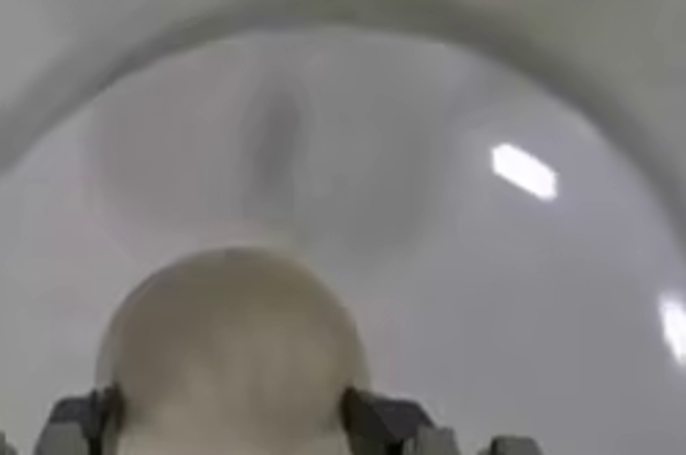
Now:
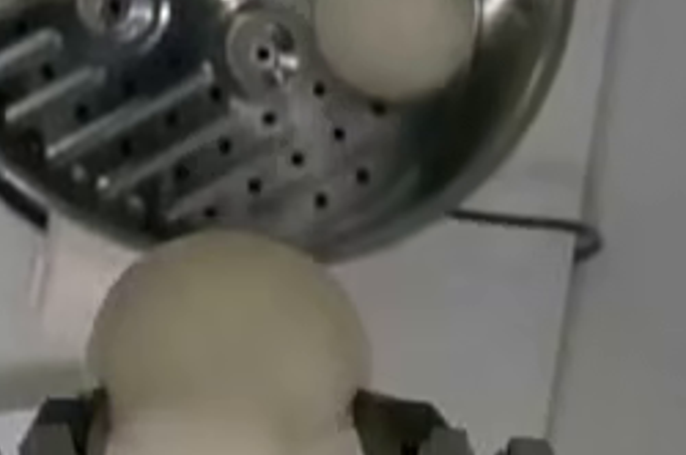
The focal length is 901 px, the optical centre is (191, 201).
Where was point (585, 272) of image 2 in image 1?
out of view
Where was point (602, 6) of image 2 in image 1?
out of view
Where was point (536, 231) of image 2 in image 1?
out of view
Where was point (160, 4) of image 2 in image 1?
out of view
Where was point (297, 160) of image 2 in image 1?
out of view
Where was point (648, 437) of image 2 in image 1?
out of view
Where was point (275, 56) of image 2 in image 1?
out of view
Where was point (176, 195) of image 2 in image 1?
out of view
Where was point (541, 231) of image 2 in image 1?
out of view
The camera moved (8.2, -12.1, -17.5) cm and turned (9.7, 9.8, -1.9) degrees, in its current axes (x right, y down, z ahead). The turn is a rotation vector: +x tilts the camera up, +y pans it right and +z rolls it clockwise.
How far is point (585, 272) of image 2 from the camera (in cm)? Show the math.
In image 1: out of view, so can't triangulate
Depth by eye ~ 61.4 cm
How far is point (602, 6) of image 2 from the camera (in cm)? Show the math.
In image 1: out of view, so can't triangulate
Depth by eye ~ 64.5 cm
